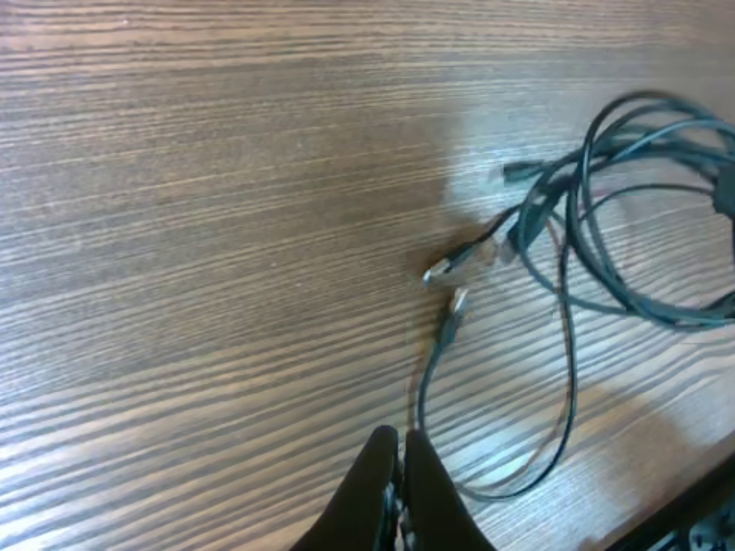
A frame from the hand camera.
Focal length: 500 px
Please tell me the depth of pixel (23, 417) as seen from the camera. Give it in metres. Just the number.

0.201

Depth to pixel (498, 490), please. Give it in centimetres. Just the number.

30.2

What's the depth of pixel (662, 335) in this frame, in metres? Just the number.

0.359

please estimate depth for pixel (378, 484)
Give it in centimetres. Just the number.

6.9

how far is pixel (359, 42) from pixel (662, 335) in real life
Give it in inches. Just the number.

11.8

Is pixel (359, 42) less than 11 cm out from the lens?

no

